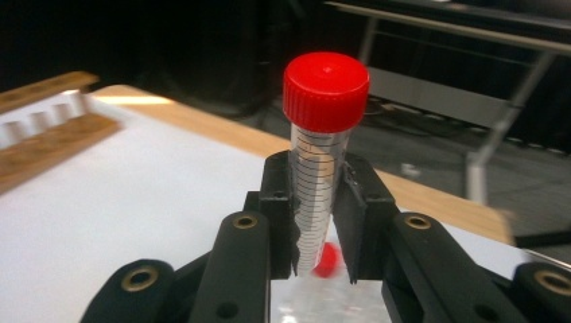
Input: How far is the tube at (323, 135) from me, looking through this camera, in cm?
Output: 6.7 cm.
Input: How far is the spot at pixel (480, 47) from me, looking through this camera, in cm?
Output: 163.5 cm.
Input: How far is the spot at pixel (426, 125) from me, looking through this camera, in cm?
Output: 196.0 cm.
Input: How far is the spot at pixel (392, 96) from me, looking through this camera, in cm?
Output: 165.7 cm.
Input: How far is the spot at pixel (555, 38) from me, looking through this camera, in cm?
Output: 85.7 cm.
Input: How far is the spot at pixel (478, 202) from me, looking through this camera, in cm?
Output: 133.3 cm.
